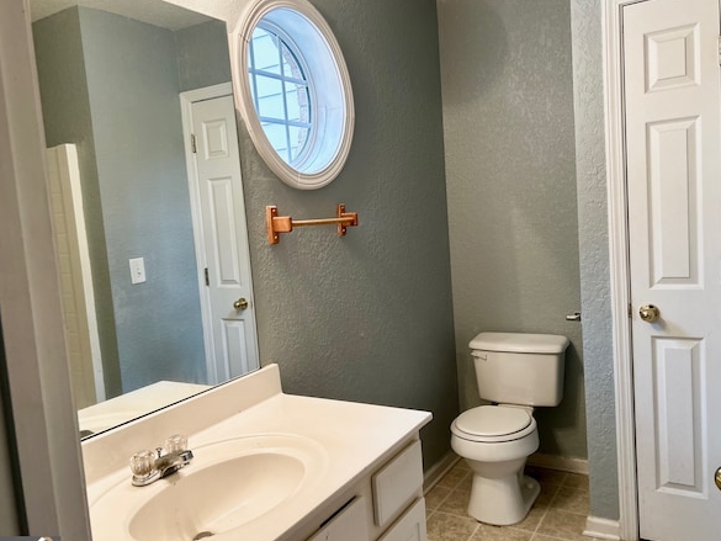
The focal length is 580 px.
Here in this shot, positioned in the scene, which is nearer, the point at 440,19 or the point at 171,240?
the point at 171,240

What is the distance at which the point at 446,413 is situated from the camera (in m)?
2.99

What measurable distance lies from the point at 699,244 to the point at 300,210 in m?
1.38

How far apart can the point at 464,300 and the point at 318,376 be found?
1.25 m

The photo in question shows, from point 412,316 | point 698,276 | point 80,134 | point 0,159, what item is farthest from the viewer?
point 412,316

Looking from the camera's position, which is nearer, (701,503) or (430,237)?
(701,503)

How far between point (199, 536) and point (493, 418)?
1.57 metres

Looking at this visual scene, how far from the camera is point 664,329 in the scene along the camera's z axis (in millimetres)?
2085

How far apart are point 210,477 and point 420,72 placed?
82.1 inches

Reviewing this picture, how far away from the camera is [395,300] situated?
2495 millimetres

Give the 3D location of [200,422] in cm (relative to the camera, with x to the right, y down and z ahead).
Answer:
(-42, 40, 155)

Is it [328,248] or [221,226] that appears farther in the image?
[328,248]

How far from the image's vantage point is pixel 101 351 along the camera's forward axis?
133 cm

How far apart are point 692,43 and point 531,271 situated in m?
1.23

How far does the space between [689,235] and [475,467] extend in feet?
4.06

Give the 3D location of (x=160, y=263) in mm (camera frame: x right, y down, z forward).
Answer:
(-508, -19, 1489)

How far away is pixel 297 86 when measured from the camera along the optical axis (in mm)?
1999

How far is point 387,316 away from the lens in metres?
2.44

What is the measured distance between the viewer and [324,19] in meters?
2.07

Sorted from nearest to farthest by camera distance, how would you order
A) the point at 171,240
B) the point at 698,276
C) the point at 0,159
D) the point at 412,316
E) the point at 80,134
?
1. the point at 0,159
2. the point at 80,134
3. the point at 171,240
4. the point at 698,276
5. the point at 412,316

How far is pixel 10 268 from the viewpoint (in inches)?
16.6

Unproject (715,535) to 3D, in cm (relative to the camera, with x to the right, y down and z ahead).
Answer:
(129, 96, 210)

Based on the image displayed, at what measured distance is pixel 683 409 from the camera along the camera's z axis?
2085 mm
